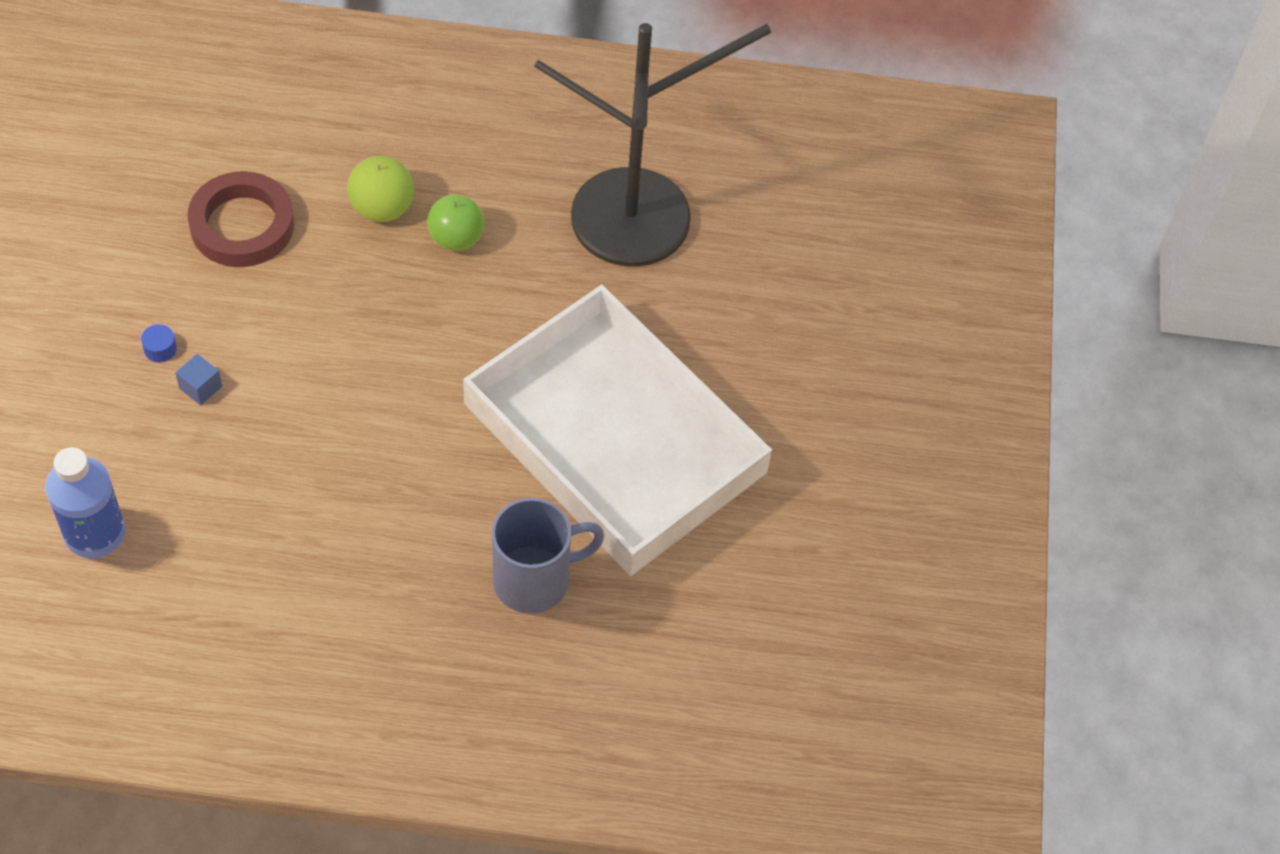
> Tell me the distance from the viewpoint to the block near (198, 379). (in cm)
Approx. 219 cm
> Looking at this photo, what's the depth of point (1250, 257), in cm?
Approx. 317 cm
> What depth would a depth sensor at the camera report for the mug near (534, 544), in cm?
Approx. 213 cm
